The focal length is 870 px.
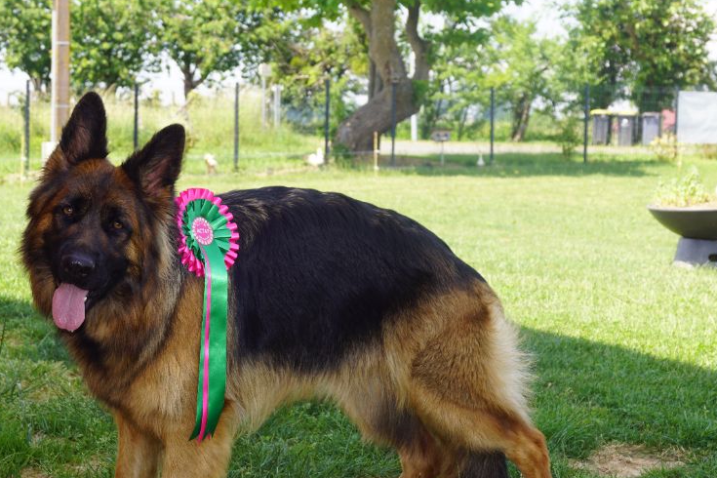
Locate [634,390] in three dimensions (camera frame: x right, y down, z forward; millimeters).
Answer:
(1732, 952, 5485)

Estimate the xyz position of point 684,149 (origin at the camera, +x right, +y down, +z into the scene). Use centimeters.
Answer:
(1175, -322, 3171)

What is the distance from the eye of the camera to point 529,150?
35.6 meters

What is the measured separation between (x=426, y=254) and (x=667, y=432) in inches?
85.5

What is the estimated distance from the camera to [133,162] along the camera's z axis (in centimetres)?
311

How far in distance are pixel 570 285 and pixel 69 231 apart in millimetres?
7019

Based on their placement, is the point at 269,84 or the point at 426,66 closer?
the point at 426,66

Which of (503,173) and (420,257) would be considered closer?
(420,257)

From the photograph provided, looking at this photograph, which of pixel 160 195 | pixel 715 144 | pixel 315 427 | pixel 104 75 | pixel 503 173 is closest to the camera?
pixel 160 195

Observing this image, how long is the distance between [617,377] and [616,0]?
42.7 metres

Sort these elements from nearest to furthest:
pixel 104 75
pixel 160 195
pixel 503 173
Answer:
pixel 160 195 < pixel 503 173 < pixel 104 75

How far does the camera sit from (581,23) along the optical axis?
4851 centimetres

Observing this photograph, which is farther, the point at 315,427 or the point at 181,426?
the point at 315,427

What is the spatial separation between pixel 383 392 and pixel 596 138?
43.2m

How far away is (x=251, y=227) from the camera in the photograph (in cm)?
348

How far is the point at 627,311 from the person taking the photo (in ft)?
26.1

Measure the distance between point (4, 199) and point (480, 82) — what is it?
1605 inches

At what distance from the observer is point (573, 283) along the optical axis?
9345mm

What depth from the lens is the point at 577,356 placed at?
6.29m

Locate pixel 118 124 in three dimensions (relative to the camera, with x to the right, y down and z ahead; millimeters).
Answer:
(-7287, -3479, 26531)

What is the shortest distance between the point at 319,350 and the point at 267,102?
34485 mm

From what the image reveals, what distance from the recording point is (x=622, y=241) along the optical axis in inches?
572

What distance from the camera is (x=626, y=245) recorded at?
14.0 metres
